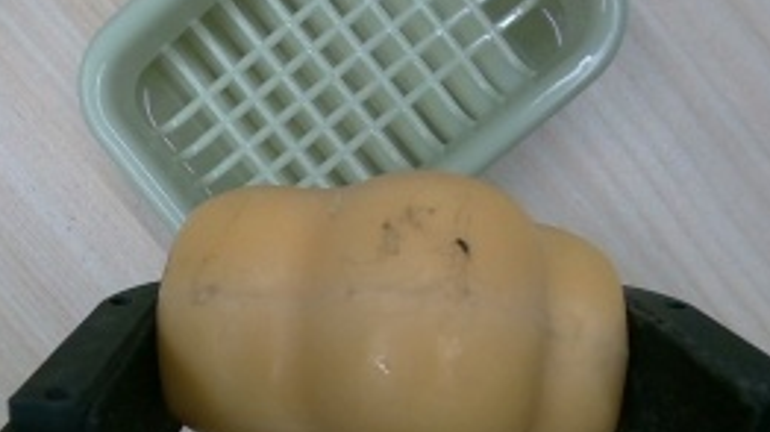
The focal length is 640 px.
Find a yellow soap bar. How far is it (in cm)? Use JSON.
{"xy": [395, 321], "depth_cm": 6.8}
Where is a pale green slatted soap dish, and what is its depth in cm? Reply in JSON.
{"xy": [324, 57], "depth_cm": 17.3}
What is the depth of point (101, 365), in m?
0.073
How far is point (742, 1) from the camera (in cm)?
17.5
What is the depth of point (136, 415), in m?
0.079
